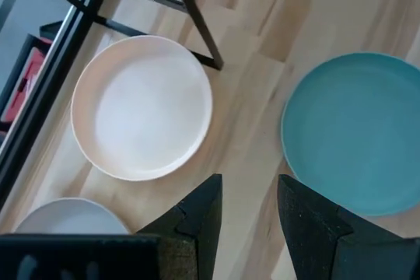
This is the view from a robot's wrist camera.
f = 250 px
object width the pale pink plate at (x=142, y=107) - 19 cm.
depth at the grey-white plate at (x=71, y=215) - 33 cm.
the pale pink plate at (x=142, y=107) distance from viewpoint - 34 cm.
